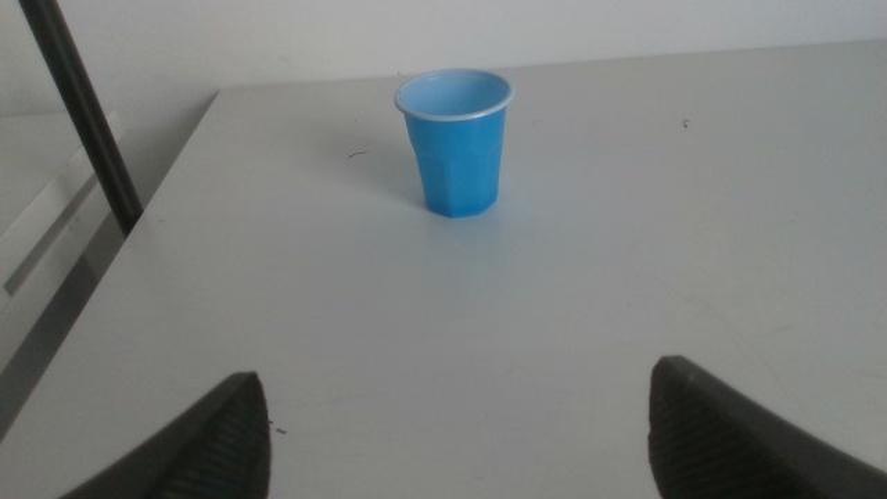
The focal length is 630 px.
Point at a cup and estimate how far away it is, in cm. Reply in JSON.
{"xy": [456, 143], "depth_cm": 36.4}
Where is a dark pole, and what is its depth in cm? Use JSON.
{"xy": [83, 117], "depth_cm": 40.2}
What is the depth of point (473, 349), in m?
0.311
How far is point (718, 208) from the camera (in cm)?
39.9
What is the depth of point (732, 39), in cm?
61.4
